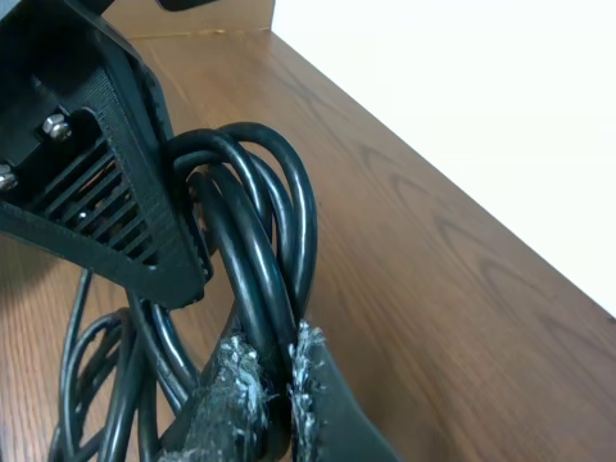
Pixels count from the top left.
Operator: distance from camera to point (31,367), in millimeters?
Robot: 396 millimetres.
Operator: What distance is point (540,117) from the camera at, in millimeters?
Robot: 630 millimetres.
Operator: depth from camera for point (84,272)
Give it in millimeters.
Robot: 465 millimetres.
Operator: Let me know the depth of point (581,78). Give it in millimeters.
Robot: 577 millimetres.
Operator: Along the viewing direction, how far away is point (479,330), in millimeters?
Robot: 559 millimetres.
Operator: 900 millimetres — is point (589,204) closer than that to the camera? Answer yes or no.
Robot: Yes.
Operator: Check: point (317,299) nearer than 1000 millimetres to camera? Answer yes or no.
Robot: Yes.
Operator: Compute the norm of the vector from point (479,330) to point (589,204). Give it in millimeters.
Robot: 241 millimetres.
